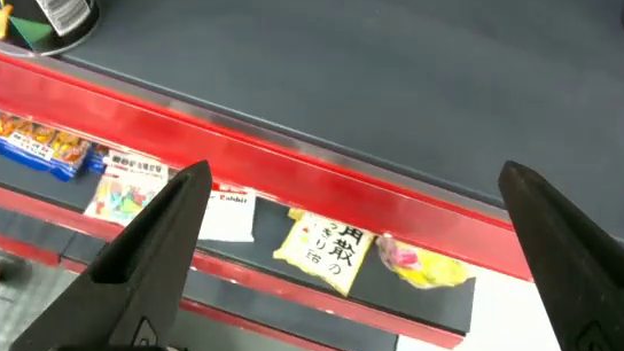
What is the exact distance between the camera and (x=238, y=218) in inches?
24.05

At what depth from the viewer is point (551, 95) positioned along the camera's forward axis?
0.258m

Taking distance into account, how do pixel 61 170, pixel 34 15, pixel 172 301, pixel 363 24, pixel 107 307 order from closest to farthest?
pixel 107 307
pixel 172 301
pixel 34 15
pixel 363 24
pixel 61 170

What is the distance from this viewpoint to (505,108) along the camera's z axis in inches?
9.72

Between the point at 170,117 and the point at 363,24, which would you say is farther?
the point at 363,24

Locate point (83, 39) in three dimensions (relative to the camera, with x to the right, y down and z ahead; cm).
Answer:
(-13.7, -8.1, 23.0)

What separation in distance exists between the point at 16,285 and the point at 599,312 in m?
1.308

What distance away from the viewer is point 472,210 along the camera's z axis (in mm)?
210

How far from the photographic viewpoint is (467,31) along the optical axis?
0.911 feet

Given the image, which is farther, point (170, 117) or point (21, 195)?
point (21, 195)

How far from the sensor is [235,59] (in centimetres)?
23.8

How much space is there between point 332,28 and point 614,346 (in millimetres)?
239

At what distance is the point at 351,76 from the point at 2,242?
1.146 metres

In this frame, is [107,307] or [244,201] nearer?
[107,307]

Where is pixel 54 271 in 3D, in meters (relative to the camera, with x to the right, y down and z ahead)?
(-0.711, 0.266, 1.043)

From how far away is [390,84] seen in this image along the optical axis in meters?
0.244

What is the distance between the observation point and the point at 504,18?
29.0 cm

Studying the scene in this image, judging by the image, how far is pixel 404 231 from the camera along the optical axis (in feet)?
0.749

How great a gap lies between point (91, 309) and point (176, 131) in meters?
0.164

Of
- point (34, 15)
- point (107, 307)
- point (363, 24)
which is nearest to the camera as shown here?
point (107, 307)

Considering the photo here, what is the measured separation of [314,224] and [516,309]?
3.141ft

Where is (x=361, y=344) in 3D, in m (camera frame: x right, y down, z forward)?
(0.131, 0.444, 0.960)

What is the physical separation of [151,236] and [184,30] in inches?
7.53
